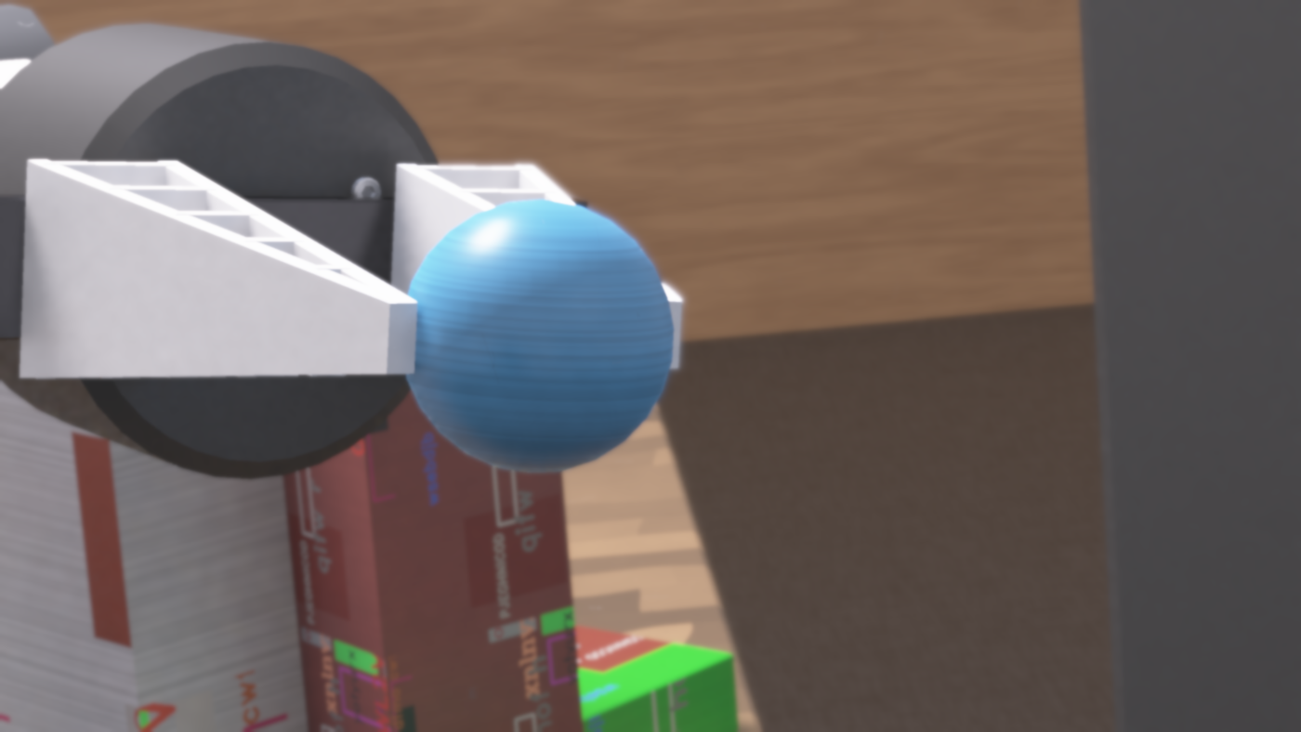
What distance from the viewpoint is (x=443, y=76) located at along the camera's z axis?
4595 mm

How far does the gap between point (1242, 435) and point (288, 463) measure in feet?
5.953

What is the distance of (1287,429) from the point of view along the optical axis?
8.011 feet

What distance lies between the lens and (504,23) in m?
4.588

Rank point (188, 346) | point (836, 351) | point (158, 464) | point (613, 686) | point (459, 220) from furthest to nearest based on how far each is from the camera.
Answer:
point (836, 351), point (613, 686), point (158, 464), point (459, 220), point (188, 346)

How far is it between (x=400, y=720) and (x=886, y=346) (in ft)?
11.507

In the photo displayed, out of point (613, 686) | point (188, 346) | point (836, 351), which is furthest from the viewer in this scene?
point (836, 351)

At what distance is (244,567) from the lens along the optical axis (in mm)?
1104

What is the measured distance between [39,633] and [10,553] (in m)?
0.024

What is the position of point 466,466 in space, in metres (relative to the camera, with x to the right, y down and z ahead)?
(-0.050, 0.027, 1.096)

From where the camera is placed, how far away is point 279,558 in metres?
1.111

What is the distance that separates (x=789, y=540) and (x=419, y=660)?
2751mm

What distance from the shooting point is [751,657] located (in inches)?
137.42

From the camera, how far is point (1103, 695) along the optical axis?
10.888ft

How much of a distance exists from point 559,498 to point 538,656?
45mm

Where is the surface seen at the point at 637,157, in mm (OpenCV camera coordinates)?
(-16, -240, 4636)

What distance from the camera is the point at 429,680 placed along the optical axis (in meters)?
1.099

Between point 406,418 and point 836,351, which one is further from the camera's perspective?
point 836,351

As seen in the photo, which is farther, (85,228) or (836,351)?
(836,351)

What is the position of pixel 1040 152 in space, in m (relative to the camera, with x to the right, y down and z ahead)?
(0.453, -0.248, 4.678)

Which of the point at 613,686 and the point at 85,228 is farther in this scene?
the point at 613,686

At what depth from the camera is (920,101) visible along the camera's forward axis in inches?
183.14

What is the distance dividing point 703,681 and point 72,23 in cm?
341.0
